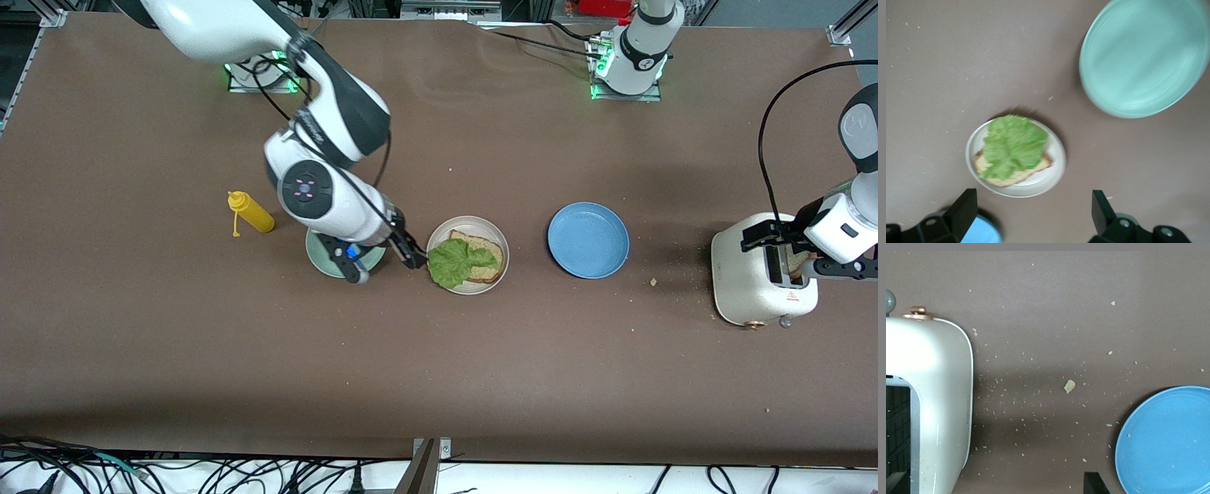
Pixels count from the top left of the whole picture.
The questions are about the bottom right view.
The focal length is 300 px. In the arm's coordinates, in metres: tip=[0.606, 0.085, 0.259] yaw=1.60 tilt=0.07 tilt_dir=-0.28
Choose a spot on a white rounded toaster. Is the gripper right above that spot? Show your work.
White rounded toaster: at (926, 378)
Going straight down, the gripper lands at: (1013, 381)
Error right in the image ≈ -0.072 m
Error up in the image ≈ 0.037 m
Image right, in the arm's axes = (cos(yaw), sin(yaw)) = (cos(1.60), sin(1.60)) = (-0.029, 1.000)
Image up, in the arm's axes = (-sin(yaw), cos(yaw)) = (-1.000, -0.029)
Move = error right × image right + error up × image up = -0.072 × (-0.029, 1.000) + 0.037 × (-1.000, -0.029) = (-0.035, -0.073) m
New position = tip + move = (0.606, 0.085) + (-0.035, -0.073) = (0.571, 0.012) m
Distance to move = √((-0.035)² + (-0.073)²) = 0.081 m
Lined up (within 0.02 m)? 0.081 ≥ 0.02, so no
